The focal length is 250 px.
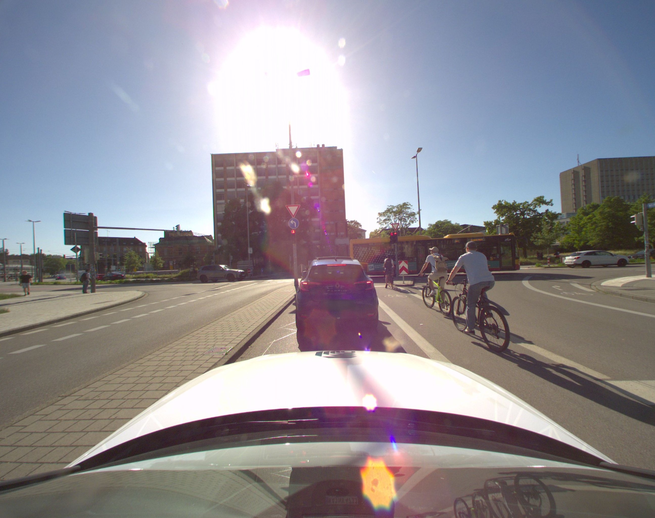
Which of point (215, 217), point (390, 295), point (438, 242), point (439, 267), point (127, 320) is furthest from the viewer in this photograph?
point (215, 217)

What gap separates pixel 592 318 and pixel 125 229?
29406mm

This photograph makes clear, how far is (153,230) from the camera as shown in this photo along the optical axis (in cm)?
2405

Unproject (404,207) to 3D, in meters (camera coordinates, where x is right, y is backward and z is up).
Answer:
(19.33, -65.65, 13.31)

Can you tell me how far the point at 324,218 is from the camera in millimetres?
79840

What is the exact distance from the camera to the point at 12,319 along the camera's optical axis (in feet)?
28.1

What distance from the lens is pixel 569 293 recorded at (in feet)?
31.0

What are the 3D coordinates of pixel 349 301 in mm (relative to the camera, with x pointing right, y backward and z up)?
(361, -5173, -917)

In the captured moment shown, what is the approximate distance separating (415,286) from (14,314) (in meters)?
17.5

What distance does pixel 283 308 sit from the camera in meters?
7.41

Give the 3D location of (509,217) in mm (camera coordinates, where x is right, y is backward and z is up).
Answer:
(31993, -44287, 7166)

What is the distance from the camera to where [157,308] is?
30.2 ft

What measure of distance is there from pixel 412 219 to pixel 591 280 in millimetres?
63254

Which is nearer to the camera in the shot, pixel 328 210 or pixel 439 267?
pixel 439 267

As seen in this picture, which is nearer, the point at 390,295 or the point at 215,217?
the point at 390,295

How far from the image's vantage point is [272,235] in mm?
51532

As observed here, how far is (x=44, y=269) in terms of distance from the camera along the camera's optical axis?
54.1 meters

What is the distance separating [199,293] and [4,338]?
315 inches

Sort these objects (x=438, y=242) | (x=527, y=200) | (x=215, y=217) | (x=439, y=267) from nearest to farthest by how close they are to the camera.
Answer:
1. (x=439, y=267)
2. (x=438, y=242)
3. (x=527, y=200)
4. (x=215, y=217)

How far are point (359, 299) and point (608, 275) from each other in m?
16.5

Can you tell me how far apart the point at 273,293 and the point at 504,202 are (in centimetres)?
5025

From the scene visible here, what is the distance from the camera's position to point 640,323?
17.4ft

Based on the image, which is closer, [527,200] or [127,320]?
[127,320]
